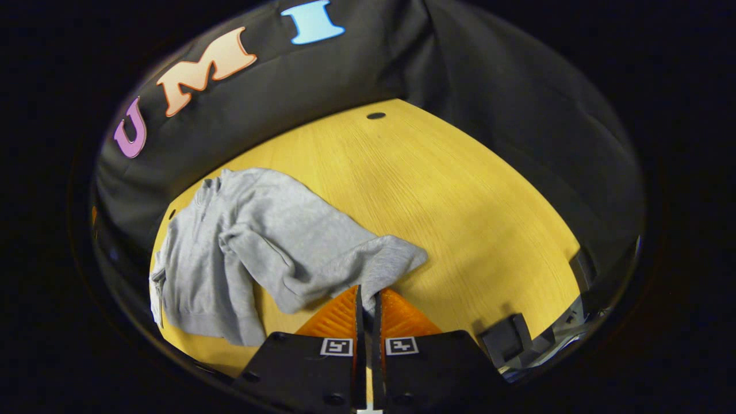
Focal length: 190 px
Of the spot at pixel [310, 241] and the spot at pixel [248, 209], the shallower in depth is the spot at pixel [310, 241].
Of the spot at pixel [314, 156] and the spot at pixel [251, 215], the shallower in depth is the spot at pixel [251, 215].
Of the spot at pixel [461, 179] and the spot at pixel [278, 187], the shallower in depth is the spot at pixel [461, 179].
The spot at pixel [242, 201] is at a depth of 29.6 cm.
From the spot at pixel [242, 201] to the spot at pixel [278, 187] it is 7.9 cm.
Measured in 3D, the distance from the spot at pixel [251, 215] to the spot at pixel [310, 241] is 13.6 cm.
